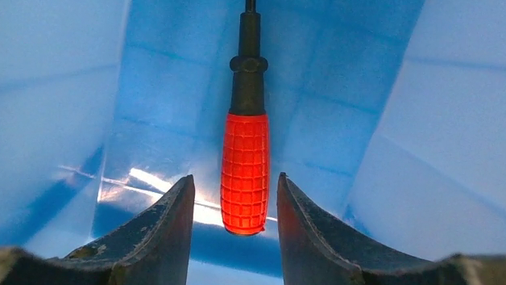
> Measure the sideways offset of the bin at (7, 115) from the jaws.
Left by 0.055 metres
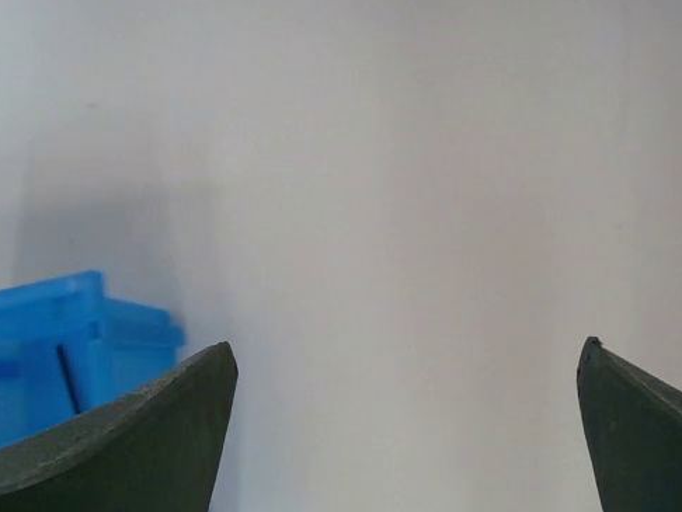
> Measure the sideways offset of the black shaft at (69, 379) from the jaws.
Left by 0.266 metres
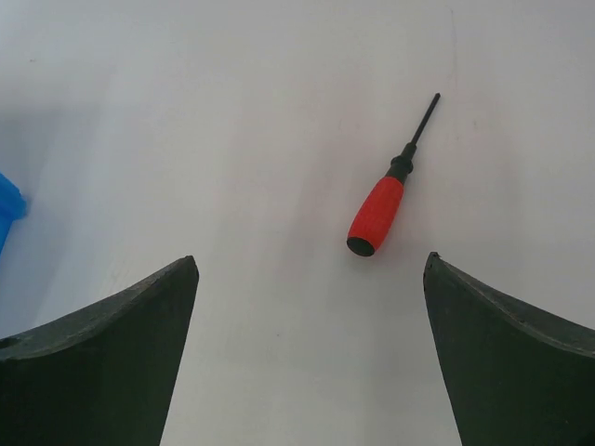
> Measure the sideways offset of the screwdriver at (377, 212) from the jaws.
Right by 0.041 metres
